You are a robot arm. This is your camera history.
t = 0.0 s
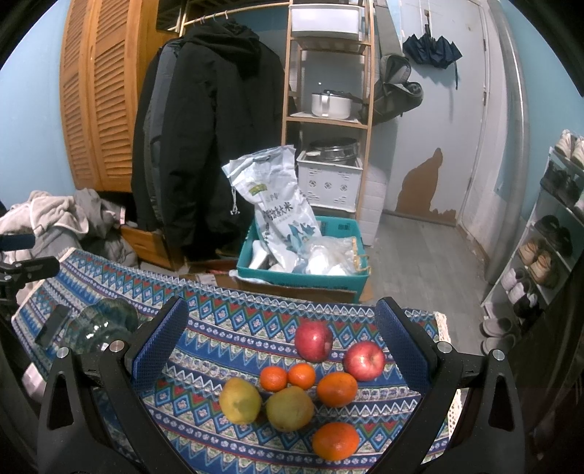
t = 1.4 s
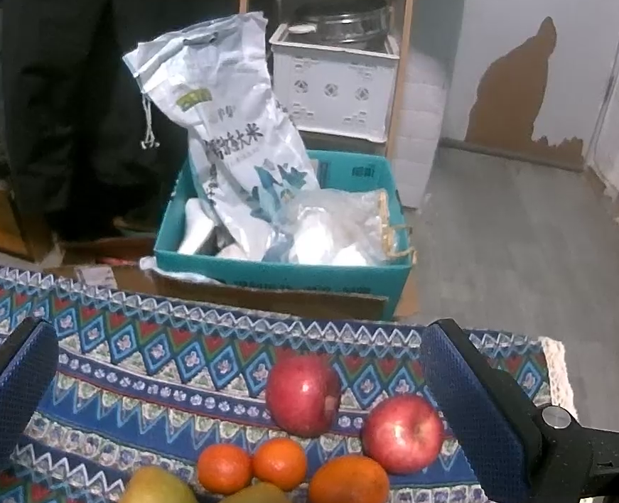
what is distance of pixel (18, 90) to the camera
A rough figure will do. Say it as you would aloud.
Forty-nine centimetres

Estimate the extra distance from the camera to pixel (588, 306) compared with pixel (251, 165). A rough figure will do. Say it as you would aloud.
Forty-three centimetres

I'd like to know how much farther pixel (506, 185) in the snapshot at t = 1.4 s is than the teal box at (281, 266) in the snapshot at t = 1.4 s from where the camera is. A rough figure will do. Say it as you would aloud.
Eighty-nine centimetres

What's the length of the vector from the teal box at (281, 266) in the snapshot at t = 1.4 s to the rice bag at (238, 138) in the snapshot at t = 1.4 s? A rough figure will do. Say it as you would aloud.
Twenty-one centimetres

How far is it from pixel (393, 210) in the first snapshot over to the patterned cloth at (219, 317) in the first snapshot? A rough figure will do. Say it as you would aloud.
One hundred fifty-two centimetres

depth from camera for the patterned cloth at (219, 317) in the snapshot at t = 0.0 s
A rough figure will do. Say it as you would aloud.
Forty-two centimetres

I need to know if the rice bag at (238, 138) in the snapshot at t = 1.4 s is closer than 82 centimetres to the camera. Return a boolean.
True

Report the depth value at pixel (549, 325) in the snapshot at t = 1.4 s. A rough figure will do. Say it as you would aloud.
Ninety-eight centimetres

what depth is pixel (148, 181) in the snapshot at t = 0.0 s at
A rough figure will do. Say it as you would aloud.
Sixty-four centimetres

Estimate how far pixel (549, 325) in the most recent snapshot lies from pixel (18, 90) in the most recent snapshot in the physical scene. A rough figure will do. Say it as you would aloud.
One hundred twenty-one centimetres

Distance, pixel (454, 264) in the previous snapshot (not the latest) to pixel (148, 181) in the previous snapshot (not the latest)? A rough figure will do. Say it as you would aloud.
One hundred sixty-two centimetres

